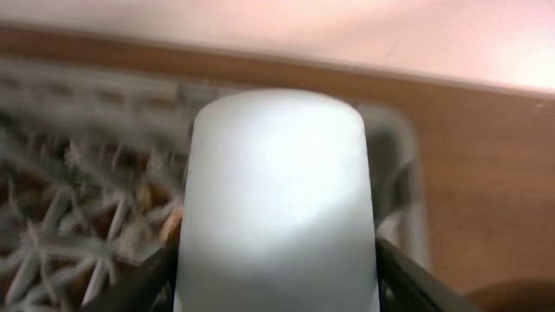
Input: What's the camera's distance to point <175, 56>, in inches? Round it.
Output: 14 inches.
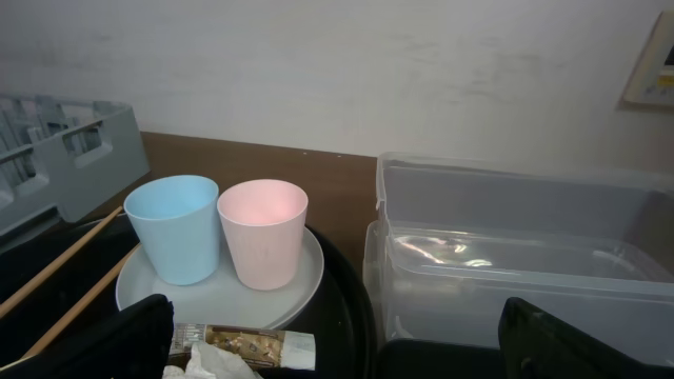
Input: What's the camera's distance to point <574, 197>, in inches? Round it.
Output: 15 inches.
